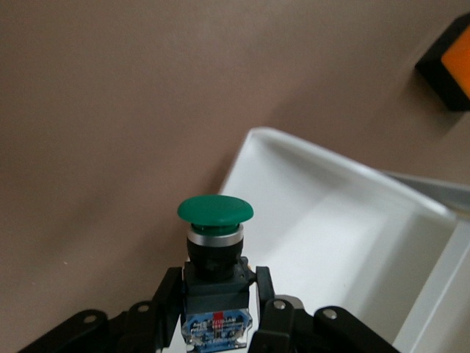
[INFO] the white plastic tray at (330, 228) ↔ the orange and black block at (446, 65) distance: 204 mm
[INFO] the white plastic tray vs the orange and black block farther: The orange and black block
